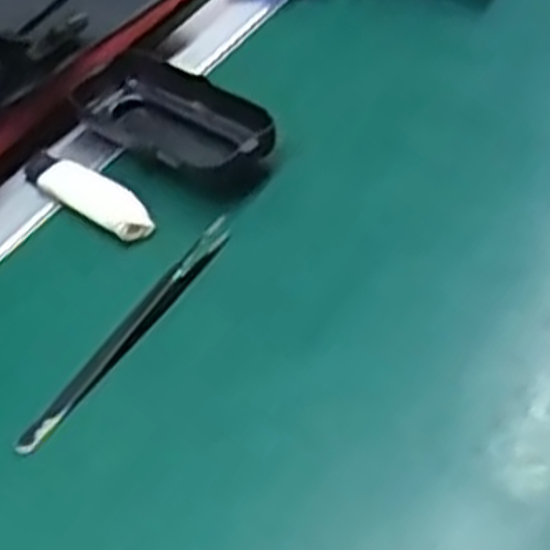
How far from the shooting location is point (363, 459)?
411mm

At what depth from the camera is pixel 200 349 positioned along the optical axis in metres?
0.471

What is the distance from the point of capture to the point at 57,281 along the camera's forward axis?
0.510 m

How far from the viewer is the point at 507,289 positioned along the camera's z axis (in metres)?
0.458

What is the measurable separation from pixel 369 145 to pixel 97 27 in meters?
0.175

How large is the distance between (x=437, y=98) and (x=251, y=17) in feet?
0.534

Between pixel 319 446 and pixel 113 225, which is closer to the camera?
pixel 319 446

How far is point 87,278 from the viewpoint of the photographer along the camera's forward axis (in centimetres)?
50.7

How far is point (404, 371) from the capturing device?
433 millimetres

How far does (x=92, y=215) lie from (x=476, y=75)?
20.5 cm

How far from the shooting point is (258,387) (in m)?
0.444

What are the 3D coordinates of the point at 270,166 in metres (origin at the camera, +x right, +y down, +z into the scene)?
(-0.002, -0.054, 0.532)

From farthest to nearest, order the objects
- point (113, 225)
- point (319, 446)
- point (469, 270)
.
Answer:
point (113, 225)
point (469, 270)
point (319, 446)

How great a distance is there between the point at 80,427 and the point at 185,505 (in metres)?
0.067

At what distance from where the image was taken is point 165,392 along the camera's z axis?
458 millimetres

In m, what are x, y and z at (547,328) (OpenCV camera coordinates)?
(0.116, 0.023, 0.447)

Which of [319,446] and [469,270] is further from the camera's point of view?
[469,270]

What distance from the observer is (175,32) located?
661mm

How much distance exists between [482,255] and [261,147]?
0.125 metres

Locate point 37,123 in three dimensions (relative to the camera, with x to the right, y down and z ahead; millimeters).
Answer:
(-115, -74, 533)

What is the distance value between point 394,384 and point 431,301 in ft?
0.153

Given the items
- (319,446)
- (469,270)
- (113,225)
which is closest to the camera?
(319,446)
